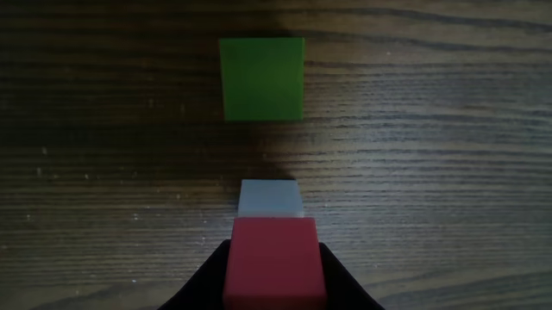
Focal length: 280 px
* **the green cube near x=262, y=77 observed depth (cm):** 8.8
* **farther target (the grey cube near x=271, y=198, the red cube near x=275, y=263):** grey cube
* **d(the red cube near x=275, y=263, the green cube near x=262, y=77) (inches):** 2.2
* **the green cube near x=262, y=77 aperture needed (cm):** 2.5
